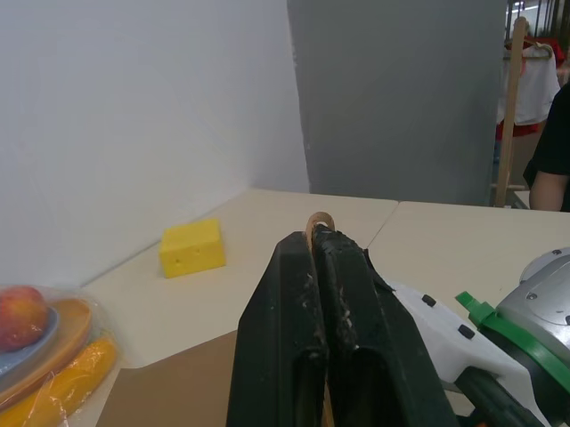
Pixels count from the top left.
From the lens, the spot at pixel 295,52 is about 930mm away.
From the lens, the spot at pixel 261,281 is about 75mm away.
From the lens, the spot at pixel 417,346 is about 60mm away.
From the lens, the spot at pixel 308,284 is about 67mm away.
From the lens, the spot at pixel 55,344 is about 367mm away.
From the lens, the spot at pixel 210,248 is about 545mm away.
